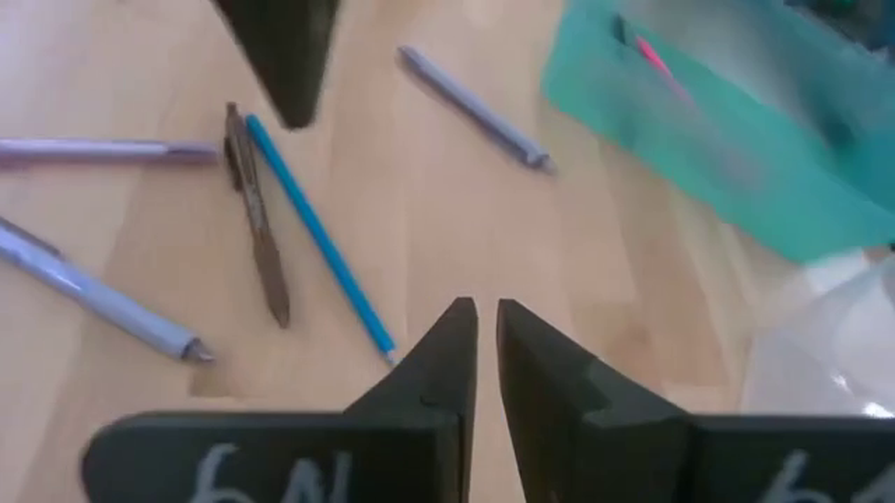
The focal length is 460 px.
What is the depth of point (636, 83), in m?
0.302
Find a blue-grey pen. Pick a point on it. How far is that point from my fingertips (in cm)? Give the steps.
Where the fingertips would meet: pixel (491, 327), depth ≈ 10.9 cm
Blue-grey pen: pixel (520, 146), depth ≈ 30.3 cm
Ahead = object depth - fingertip depth = 30.3 - 10.9 = 19.4 cm
Right of the fingertips ≈ 3.9 cm
Down from the fingertips ≈ -8.8 cm
Straight-line distance = √(ahead² + right² + down²) = √(19.4² + 3.9² + (-8.8)²) = 21.7 cm
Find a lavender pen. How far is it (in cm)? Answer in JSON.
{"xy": [58, 151], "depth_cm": 22.6}
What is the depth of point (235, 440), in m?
0.034
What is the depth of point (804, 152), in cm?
39.1
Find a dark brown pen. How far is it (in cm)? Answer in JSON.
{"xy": [238, 144], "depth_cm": 25.6}
